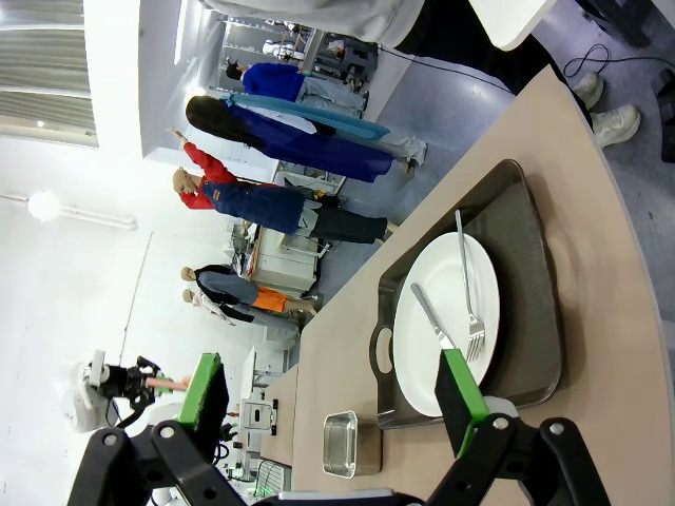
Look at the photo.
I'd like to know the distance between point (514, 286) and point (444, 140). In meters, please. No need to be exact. 1.93 m.
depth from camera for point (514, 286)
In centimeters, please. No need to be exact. 41 cm.
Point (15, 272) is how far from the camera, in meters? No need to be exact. 4.24 m.
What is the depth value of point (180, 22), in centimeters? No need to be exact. 314 cm.
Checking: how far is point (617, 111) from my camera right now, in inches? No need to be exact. 39 in.
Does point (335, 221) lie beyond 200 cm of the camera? Yes.
